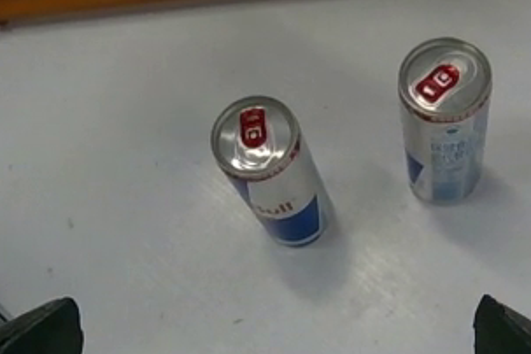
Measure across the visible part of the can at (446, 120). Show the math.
Actual size ≈ 4.8 cm
Endpoints: (402, 120), (486, 120)
Size in the image = 486 - 402 = 84 px
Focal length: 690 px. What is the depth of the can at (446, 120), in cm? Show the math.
Depth = focal length * actual size / size in the image = 690 * 4.8 / 84 = 39.4 cm
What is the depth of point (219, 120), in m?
0.40
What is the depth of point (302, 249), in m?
0.51
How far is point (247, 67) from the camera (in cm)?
56.9
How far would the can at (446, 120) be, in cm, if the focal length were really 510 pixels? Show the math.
Depth = focal length * actual size / size in the image = 510 * 4.8 / 84 = 29.1 cm
